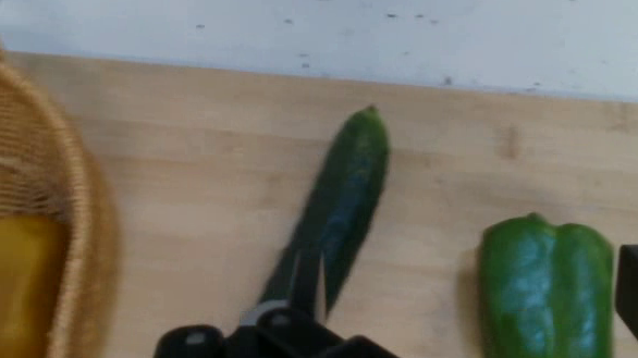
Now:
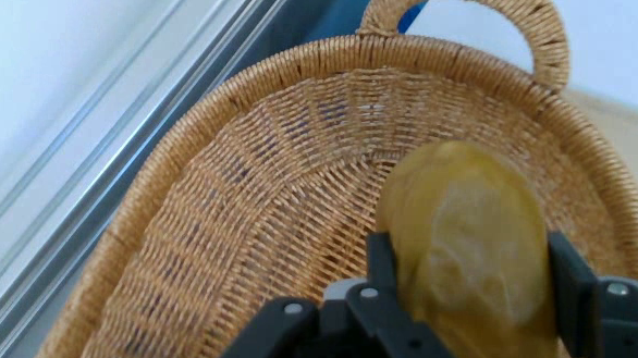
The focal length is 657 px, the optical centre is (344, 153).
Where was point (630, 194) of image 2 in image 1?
[54, 128]
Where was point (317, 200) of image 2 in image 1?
out of view
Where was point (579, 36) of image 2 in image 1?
[117, 14]
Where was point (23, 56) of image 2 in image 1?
out of view
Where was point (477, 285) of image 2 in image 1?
out of view
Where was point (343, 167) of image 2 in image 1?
out of view
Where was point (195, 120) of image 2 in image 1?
out of view
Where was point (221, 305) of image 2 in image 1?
out of view
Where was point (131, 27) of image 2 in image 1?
out of view
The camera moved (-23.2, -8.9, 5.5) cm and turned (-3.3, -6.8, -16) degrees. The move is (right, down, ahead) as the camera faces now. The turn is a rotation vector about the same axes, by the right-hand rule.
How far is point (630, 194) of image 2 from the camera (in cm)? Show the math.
Match in image 1: (54, 128)
Lens distortion: small
Without the rotation = (54, 128) rotated by (3.3, 6.8, 16) degrees = (163, 27)
Shift in x = 163 − 630 = -467 px
Pixels from centre = 163 − 344 = -181 px
Depth = (focal length × move right − pixels from centre × move ahead) ÷ shift = (657 × (-23.2) − (-181) × 5.5) ÷ (-467) = (-15242.4 − (-995.5)) ÷ (-467) = -14246.9 ÷ (-467) = 30.5 cm
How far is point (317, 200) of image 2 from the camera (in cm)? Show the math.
Match in image 1: out of view, so can't triangulate
Estimated depth ≈ 40.1 cm
